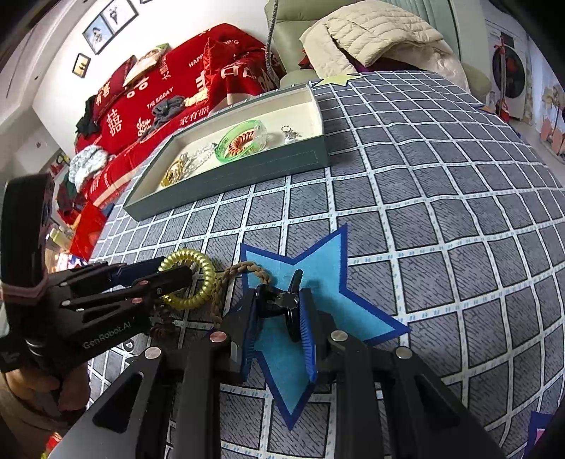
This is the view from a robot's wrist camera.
> is the spot at 150,115 nearer to camera compared to the small stiff black clip @ 283,304
No
> More than 20cm between the camera and the spot at 220,147?
Yes
> Is the spot at 339,312 more in the foreground than the spot at 149,391?
No
> How long would a straight line from the spot at 142,330 to the small stiff black clip @ 283,304 be? (Unit: cm) Leave out the unit.
8.4
> How far back from the lens is the spot at 142,330? (Unit: cm) Leave out the unit.
10.0
> How big is the depth gap between the spot at 179,171 and the spot at 293,392? (Unit: cm) Leave out the unit.
19.1
> Now find how far the spot at 339,312 is from the spot at 179,171. (Unit: cm) Leave out the unit.
29.4
